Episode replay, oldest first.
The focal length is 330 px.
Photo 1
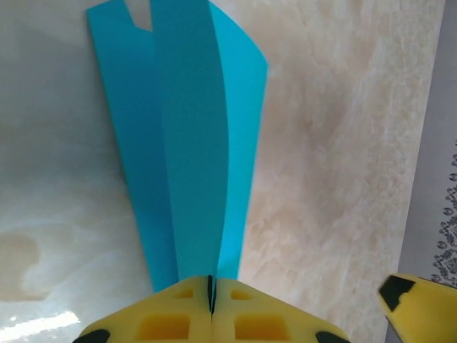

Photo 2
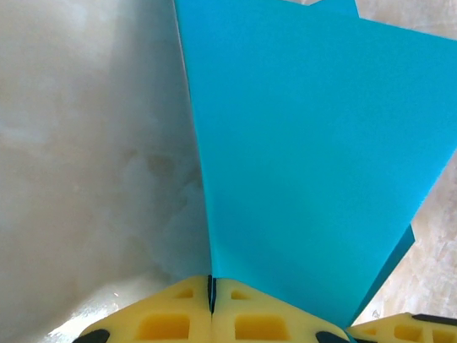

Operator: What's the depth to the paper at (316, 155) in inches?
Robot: 4.3 inches.
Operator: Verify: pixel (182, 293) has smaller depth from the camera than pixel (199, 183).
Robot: Yes
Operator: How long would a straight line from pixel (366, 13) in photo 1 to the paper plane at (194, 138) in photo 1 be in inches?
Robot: The distance is about 11.2 inches.
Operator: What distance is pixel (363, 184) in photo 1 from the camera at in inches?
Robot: Looks like 14.5 inches.
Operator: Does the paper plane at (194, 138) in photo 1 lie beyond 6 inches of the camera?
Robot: No
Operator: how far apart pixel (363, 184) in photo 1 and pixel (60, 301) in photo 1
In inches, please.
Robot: Around 12.7 inches, point to point.
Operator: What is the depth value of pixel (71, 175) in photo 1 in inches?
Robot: About 4.8 inches.
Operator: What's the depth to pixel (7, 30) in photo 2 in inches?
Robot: It's 2.7 inches away.
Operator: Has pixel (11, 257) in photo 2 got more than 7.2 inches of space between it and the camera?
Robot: No
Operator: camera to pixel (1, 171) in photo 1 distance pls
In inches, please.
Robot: Around 4.1 inches.
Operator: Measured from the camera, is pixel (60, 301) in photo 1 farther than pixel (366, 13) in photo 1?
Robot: No
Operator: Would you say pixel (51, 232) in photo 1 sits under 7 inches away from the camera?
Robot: Yes
